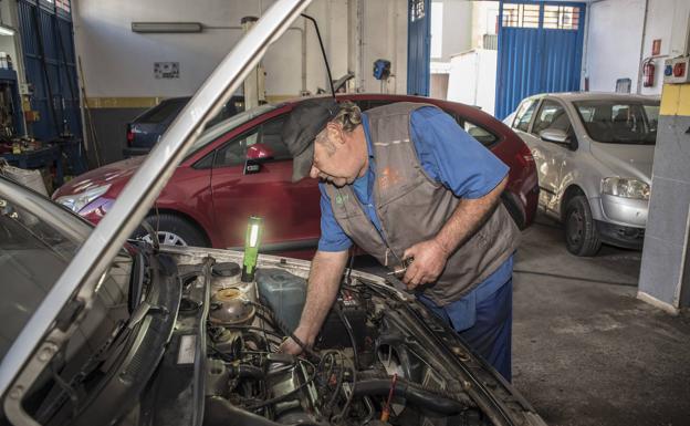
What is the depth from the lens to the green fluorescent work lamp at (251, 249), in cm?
226.0
